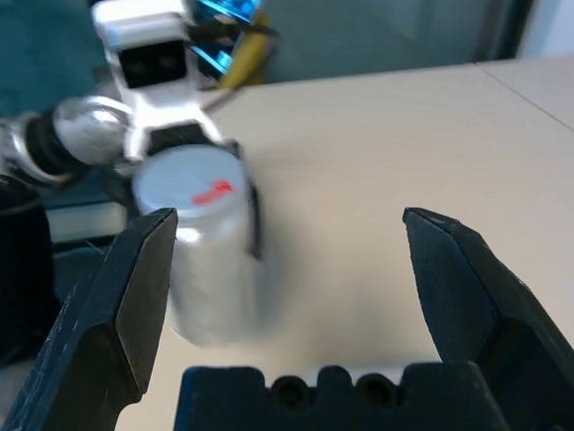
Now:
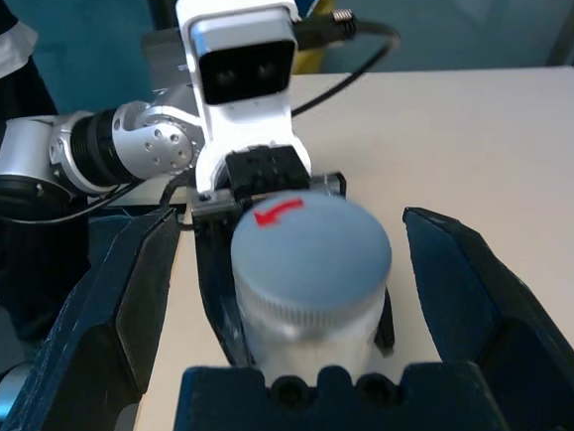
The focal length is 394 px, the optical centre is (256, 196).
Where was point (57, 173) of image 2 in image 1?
[12, 166]
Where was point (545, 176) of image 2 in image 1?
[455, 151]
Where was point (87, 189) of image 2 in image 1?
[42, 178]
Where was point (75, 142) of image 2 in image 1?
[27, 137]
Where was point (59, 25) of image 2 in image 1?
[16, 66]
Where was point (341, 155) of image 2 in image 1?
[280, 150]
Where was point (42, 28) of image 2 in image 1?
out of view
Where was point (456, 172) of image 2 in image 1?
[380, 154]
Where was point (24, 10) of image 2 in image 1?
out of view
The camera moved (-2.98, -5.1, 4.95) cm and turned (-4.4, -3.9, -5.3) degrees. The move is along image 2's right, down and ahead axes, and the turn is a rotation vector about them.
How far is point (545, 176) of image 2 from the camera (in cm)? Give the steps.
In image 1: (455, 151)
Lens distortion: too large to triangulate
Estimated depth ≈ 46.3 cm
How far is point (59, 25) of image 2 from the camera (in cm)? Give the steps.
In image 1: (16, 66)
Lens distortion: small
With the camera's turn undone = (16, 66) rotated by (4.4, 3.9, 5.3) degrees = (59, 17)
Disparity in y = 17 - 25 = -8 px, too small to triangulate
Estimated depth ≈ 132.8 cm
